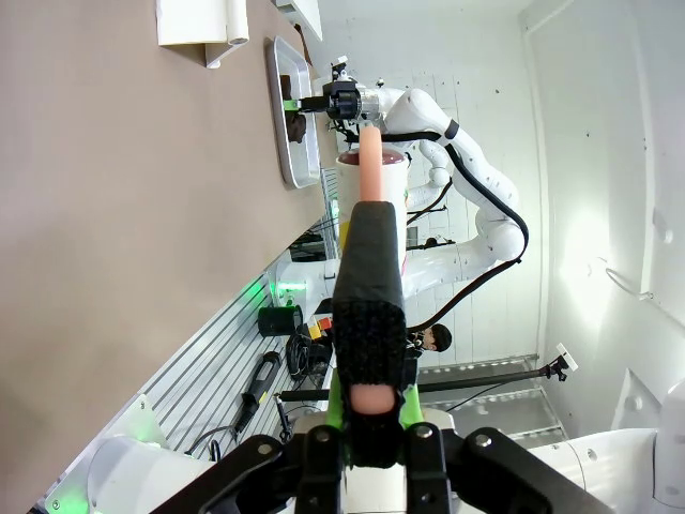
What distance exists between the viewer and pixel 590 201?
2.80 metres

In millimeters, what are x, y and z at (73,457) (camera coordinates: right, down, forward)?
(-197, 142, 209)

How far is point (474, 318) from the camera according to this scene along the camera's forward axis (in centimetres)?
426.3

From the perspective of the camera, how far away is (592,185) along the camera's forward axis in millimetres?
2730

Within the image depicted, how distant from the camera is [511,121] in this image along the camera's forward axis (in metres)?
3.62

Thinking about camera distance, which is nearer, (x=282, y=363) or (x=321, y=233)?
(x=282, y=363)

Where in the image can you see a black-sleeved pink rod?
(369, 278)

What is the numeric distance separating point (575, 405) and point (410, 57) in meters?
3.90

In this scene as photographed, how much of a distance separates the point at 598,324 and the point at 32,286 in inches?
138.99

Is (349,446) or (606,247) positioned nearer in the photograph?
(349,446)

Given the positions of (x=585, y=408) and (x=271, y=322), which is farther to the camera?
(x=585, y=408)

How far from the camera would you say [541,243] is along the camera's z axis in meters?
3.86

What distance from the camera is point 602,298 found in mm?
2721

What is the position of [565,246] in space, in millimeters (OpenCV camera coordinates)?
(2179, -154, 3373)

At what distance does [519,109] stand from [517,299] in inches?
82.20

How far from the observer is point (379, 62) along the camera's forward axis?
3723mm

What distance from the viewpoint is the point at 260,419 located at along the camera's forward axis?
34.02 inches

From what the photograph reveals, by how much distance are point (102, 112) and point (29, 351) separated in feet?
0.69
